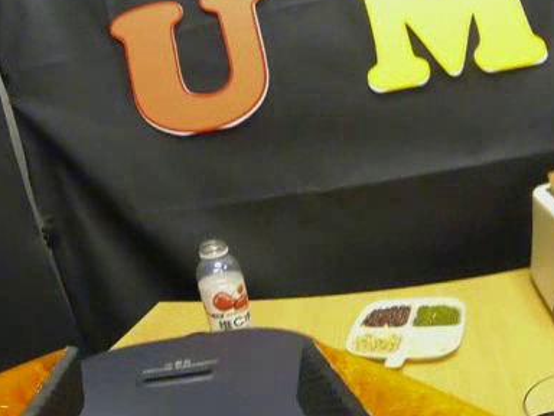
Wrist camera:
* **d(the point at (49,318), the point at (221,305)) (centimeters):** 61
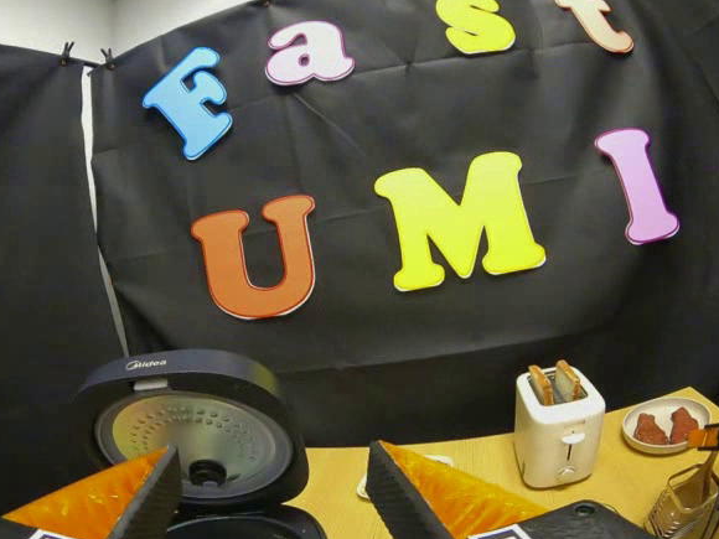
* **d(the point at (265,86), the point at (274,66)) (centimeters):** 7
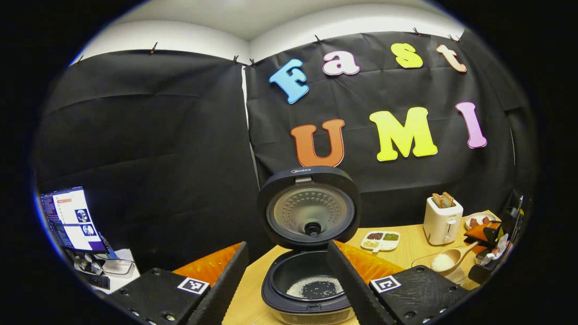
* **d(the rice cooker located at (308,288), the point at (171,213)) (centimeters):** 72
